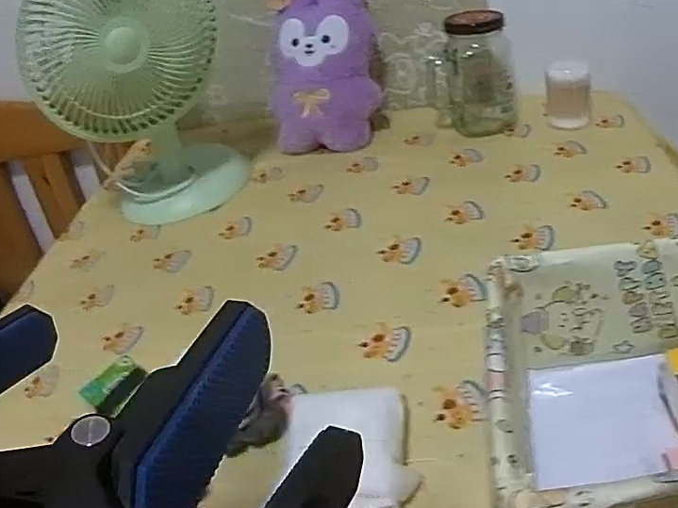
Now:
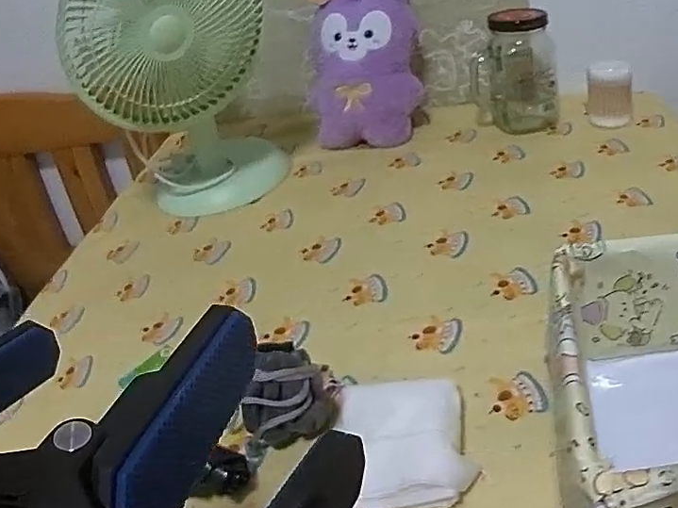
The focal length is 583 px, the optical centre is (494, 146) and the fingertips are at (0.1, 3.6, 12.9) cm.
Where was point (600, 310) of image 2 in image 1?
[539, 321]
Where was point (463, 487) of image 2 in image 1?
[403, 497]
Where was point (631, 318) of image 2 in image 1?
[572, 328]
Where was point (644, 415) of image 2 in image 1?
[588, 425]
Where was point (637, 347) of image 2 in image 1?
[580, 356]
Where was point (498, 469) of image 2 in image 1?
[440, 479]
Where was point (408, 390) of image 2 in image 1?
[354, 399]
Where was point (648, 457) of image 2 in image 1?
[580, 471]
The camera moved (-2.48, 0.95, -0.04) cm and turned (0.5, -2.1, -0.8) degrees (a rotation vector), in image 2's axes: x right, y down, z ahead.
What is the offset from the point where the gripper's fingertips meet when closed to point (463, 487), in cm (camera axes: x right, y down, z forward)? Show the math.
Same point in image 1: (403, 497)
Lens distortion: too large to triangulate
Depth by eye ~ 27.0 cm
Right of the camera ~ -1.7 cm
Down from the camera ~ 18.1 cm
From the fingertips = (right, down, depth) - fingertips = (-1.7, 18.1, 27.0) - (0.1, 3.6, 12.9) = (-1.8, 14.5, 14.1) cm
Between the fingers? no
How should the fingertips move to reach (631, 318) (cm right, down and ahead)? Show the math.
Same point in image 1: (572, 328)
Lens distortion: too large to triangulate
Depth by eye ~ 33.2 cm
Right of the camera ~ 8.2 cm
Down from the camera ~ 10.3 cm
From the fingertips = (right, down, depth) - fingertips = (8.2, 10.3, 33.2) - (0.1, 3.6, 12.9) = (8.1, 6.7, 20.3) cm
Between the fingers? no
